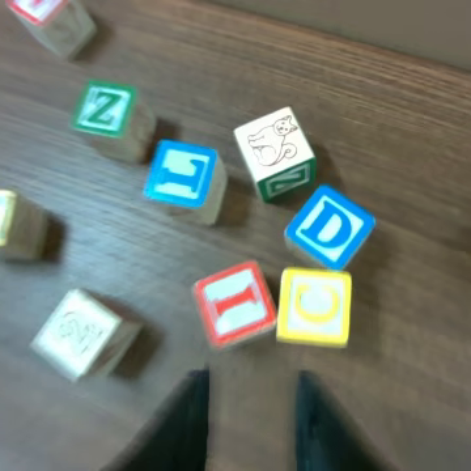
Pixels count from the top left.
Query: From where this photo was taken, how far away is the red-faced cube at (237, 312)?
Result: 18.3 centimetres
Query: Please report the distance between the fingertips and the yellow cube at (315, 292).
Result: 9.1 centimetres
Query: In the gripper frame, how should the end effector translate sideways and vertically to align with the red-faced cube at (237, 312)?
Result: 0.7 centimetres to the left / 3.6 centimetres down
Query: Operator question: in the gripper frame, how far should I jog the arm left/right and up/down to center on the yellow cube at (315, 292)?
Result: 2.7 centimetres to the right / 2.7 centimetres down
